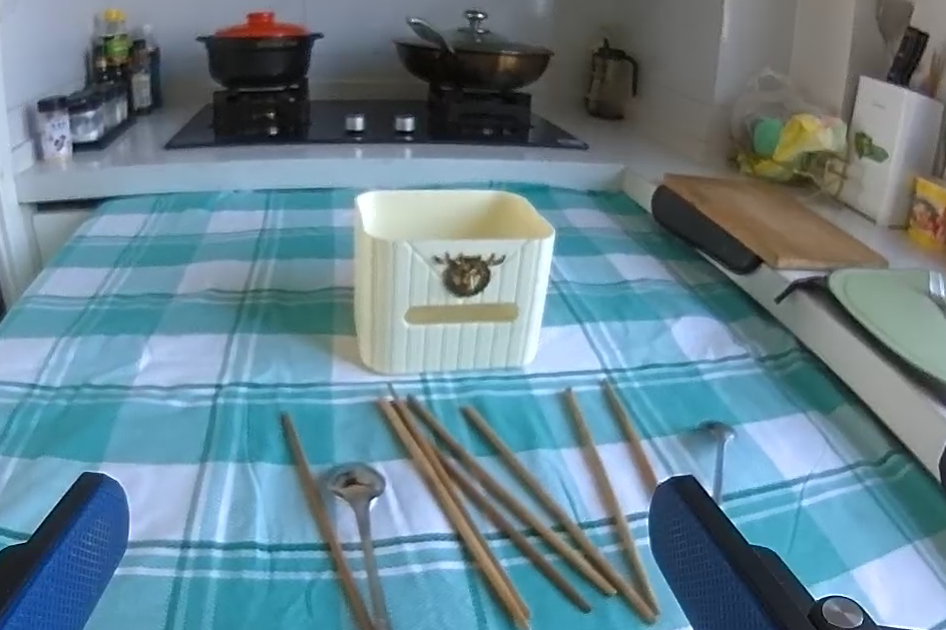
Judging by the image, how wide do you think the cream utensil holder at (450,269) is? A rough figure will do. 16cm
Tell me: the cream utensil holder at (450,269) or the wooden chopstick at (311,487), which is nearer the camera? The wooden chopstick
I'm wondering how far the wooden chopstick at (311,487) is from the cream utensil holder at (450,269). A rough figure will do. 20cm
